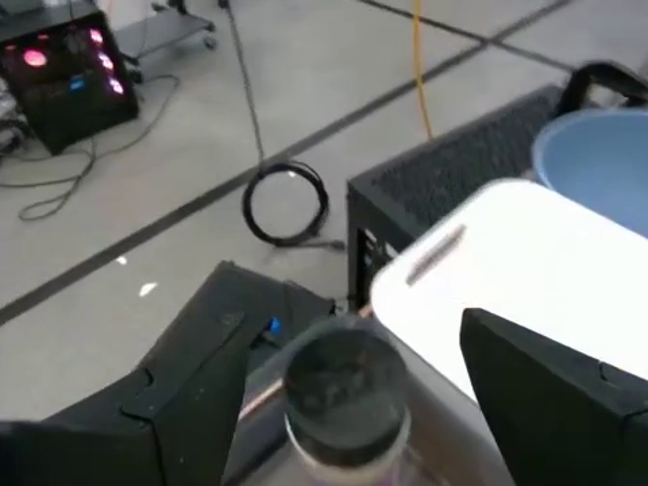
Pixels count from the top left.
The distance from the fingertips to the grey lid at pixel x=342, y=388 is 46 mm.
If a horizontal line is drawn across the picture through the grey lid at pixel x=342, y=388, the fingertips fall above it.
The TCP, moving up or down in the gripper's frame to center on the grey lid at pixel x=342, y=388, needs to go 39 mm down.
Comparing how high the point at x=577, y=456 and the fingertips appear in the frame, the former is lower.
